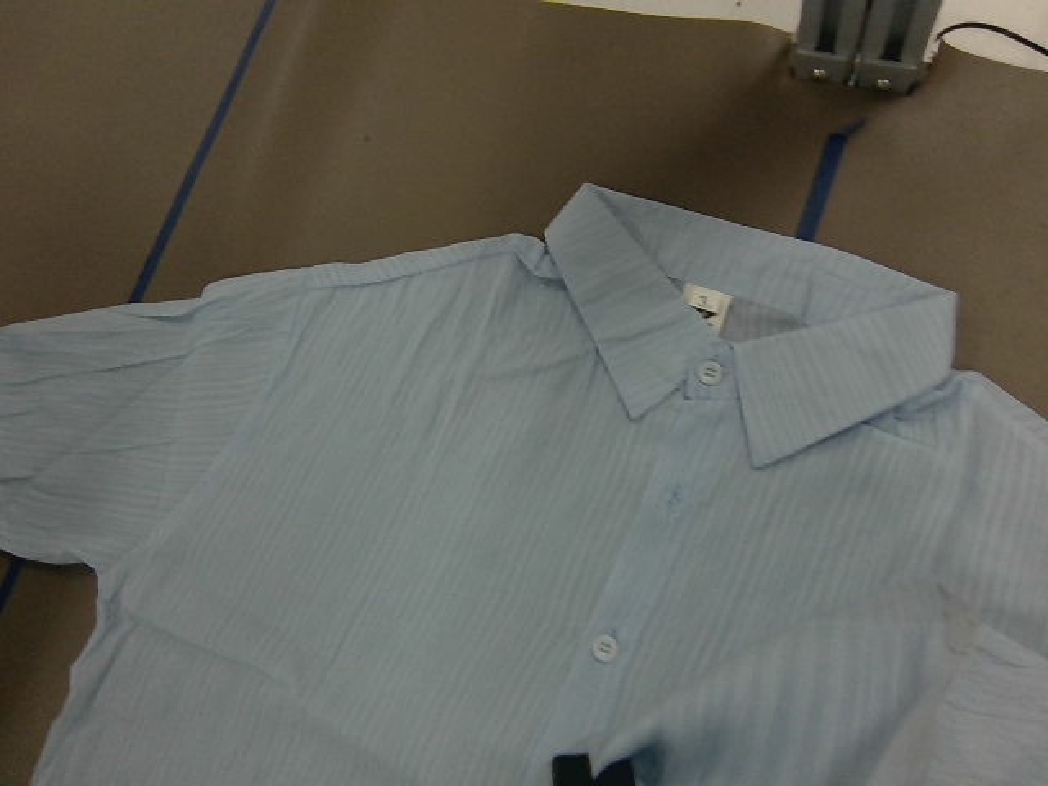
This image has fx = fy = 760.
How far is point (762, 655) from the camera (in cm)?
27.2
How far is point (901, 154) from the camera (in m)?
0.395
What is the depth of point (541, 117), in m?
0.459
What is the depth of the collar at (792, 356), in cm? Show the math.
Real size ≈ 17.9 cm
Edges: (572, 298), (922, 391)
Size in pixels = √((922 - 572)² + (391 - 298)²) = 362 px
Depth = focal length × real size / size in pixels = 760 × 17.9 / 362 = 37.6 cm
